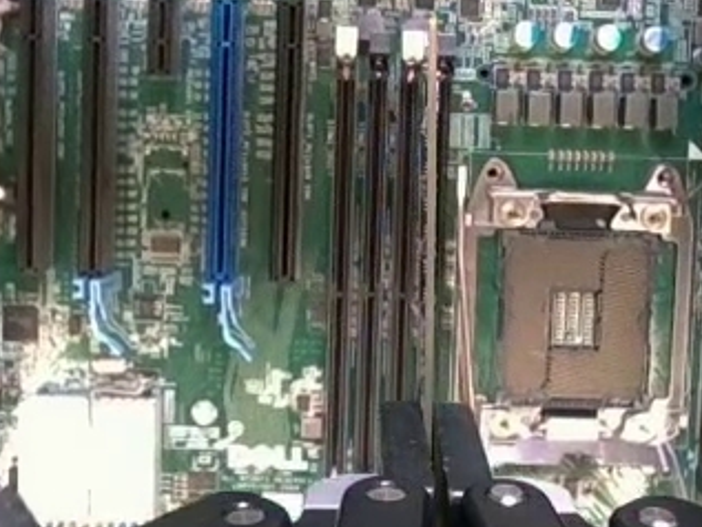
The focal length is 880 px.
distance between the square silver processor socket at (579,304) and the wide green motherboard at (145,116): 0.154m.
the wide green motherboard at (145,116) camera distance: 0.278m.
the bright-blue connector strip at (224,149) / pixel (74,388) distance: 0.094m.
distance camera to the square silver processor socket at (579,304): 0.287m.
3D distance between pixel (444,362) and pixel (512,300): 0.030m.
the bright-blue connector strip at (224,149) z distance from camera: 0.276m.
